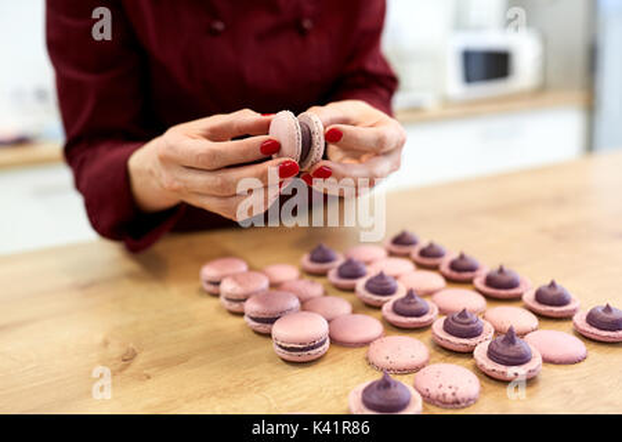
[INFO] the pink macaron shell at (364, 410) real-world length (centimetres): 4.6
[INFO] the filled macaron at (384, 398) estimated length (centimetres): 4.4
